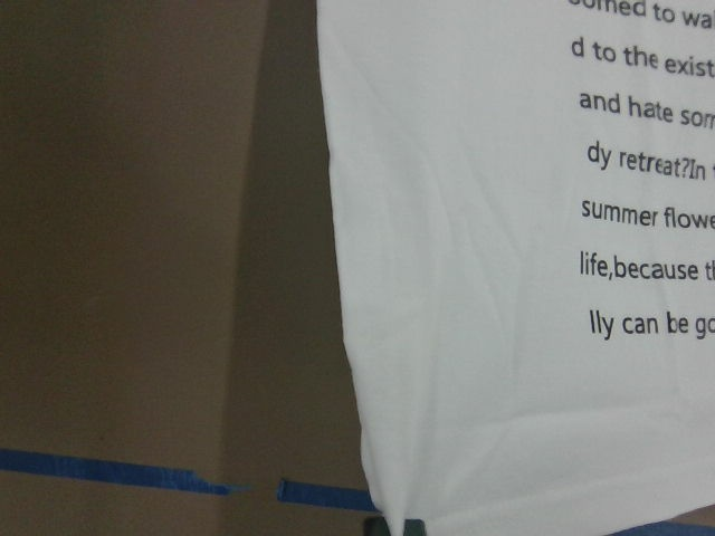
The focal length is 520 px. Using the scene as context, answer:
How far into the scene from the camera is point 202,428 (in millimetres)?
232

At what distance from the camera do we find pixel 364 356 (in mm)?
190

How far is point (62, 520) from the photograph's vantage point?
0.23 m

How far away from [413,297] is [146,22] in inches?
6.40

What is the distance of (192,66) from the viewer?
224mm

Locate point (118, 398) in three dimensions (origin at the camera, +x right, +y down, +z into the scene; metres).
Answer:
(-0.104, 0.056, 0.227)

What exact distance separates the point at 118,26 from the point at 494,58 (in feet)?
0.52

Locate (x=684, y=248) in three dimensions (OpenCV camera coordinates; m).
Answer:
(0.145, -0.010, 0.231)

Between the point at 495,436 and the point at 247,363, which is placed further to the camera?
the point at 247,363

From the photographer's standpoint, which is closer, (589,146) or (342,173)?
(342,173)

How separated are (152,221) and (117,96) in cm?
5.5

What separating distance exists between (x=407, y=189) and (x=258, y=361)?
0.10 m

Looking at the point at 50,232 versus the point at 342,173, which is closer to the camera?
the point at 342,173

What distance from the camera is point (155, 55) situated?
222 millimetres

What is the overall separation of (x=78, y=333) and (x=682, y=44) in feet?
0.97

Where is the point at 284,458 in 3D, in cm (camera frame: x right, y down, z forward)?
(-3.3, 8.5, 23.5)

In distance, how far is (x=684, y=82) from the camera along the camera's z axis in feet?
0.76

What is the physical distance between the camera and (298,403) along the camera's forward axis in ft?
0.77

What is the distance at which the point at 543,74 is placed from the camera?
22.2 centimetres

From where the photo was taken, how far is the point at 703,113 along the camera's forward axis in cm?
23.3

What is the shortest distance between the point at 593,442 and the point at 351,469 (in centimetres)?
10.6
